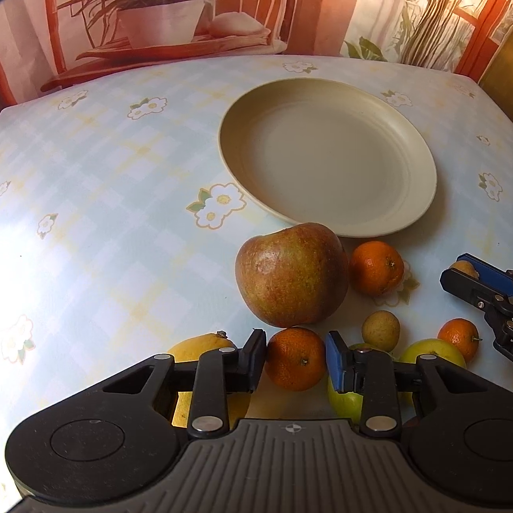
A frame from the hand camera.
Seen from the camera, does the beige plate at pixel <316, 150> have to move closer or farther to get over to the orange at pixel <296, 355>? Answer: closer
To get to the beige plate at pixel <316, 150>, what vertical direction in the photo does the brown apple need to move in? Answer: up
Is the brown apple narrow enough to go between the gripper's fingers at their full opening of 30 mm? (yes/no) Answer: no
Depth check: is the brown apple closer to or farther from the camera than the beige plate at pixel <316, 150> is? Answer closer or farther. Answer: closer
